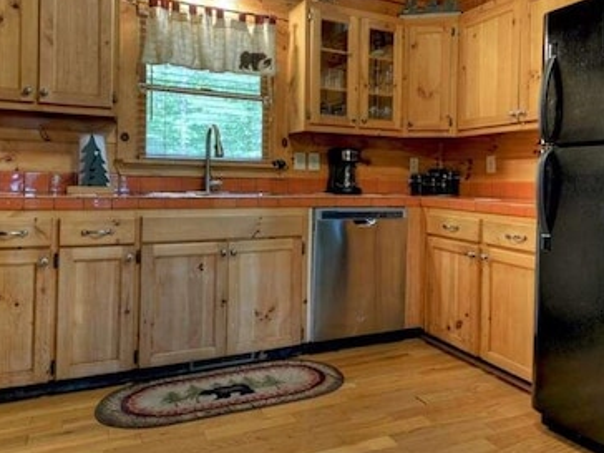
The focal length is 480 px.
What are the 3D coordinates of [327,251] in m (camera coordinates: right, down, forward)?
(0.16, 0.14, 2.96)

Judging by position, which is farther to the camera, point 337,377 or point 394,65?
point 394,65

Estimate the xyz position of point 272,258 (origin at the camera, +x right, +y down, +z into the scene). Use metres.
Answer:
(-0.16, 0.17, 2.84)

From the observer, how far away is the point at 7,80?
250 cm

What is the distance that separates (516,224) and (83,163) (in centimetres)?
243

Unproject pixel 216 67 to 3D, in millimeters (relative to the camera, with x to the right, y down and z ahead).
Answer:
(-559, -1053, 3116)

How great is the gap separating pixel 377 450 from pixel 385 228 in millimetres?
1470

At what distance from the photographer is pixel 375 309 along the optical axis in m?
3.15

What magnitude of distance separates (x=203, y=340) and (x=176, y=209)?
0.73 metres

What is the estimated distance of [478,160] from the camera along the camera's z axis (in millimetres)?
3627

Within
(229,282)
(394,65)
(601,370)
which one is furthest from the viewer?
(394,65)

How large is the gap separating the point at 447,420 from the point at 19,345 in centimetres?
199

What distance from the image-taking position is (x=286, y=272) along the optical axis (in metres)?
2.89

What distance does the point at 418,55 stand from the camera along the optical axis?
3.44 m

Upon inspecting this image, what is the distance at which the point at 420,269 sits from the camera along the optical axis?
3.26 metres

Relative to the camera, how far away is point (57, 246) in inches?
93.1

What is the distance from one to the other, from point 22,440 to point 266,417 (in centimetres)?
98

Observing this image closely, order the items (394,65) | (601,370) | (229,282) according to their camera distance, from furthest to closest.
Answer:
(394,65), (229,282), (601,370)

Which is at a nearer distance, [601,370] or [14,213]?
[601,370]

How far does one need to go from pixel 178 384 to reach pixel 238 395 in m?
0.35

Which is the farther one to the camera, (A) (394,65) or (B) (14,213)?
(A) (394,65)

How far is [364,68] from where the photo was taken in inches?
132

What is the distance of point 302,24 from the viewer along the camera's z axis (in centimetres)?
321
